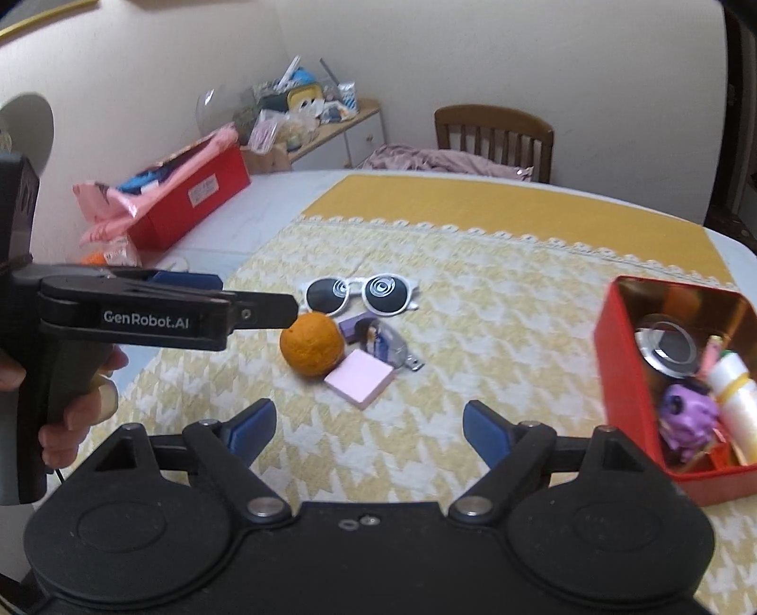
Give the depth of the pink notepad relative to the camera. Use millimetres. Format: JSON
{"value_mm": 283}
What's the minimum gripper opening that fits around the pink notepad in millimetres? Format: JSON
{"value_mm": 42}
